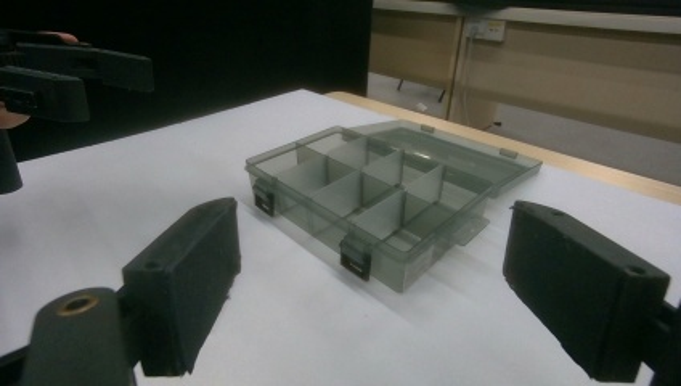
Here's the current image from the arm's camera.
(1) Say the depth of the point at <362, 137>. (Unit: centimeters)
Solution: Approx. 38.2 centimeters
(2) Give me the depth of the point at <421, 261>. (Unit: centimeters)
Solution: Approx. 24.8 centimeters
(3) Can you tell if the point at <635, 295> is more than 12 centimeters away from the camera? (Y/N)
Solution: N
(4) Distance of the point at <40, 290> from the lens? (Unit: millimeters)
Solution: Approx. 257 millimeters
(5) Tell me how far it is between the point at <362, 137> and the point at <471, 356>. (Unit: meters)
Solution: Approx. 0.241 meters
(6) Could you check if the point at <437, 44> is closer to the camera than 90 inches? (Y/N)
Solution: Y
